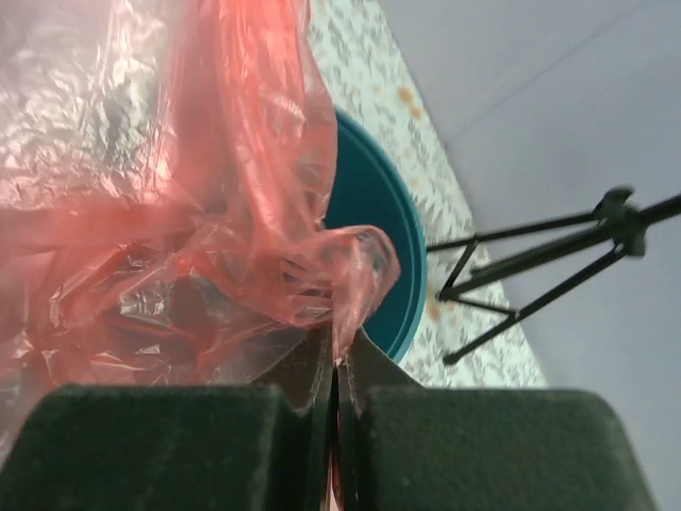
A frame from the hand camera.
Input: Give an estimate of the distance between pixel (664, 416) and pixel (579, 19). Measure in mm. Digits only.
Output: 587
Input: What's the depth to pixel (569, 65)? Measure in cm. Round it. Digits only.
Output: 61
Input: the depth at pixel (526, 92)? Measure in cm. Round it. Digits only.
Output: 67
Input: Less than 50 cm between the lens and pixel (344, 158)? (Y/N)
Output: Y.
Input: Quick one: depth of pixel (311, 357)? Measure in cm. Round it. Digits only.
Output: 9
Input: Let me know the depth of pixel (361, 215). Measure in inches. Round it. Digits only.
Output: 14
